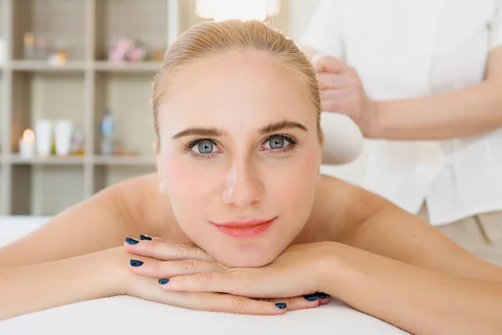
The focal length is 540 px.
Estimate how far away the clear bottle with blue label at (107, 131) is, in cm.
390.2
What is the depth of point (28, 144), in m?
3.84
